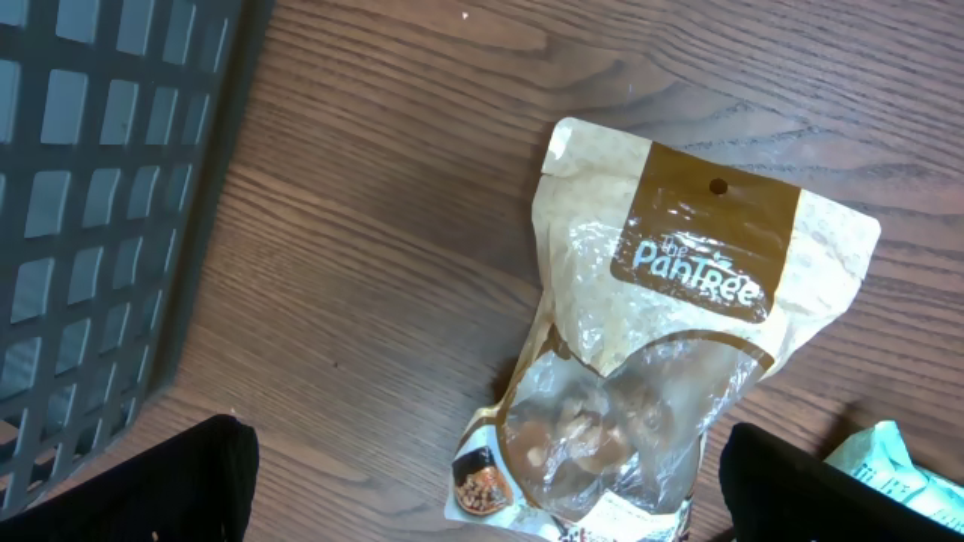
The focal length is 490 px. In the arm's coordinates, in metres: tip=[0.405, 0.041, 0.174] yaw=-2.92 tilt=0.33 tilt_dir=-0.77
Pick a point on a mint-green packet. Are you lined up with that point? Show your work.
Mint-green packet: at (871, 456)
Spot straight below the gripper: (541, 286)
Error right in the picture ~ 0.156 m
Error up in the picture ~ -0.072 m
Picture right, in the arm's axes = (cos(yaw), sin(yaw)) = (cos(-2.92), sin(-2.92)) = (-0.976, -0.220)
Picture up, in the arm's axes = (-sin(yaw), cos(yaw)) = (0.220, -0.976)
Move = error right * picture right + error up * picture up = 0.156 * (-0.976, -0.220) + (-0.072) * (0.220, -0.976) = (-0.168, 0.036) m
Target = tip + move = (0.405, 0.041) + (-0.168, 0.036) = (0.237, 0.077) m
Distance to move = sqrt((-0.168)**2 + 0.036**2) = 0.172 m
Lined up (within 0.02 m)? 0.172 >= 0.02, so no
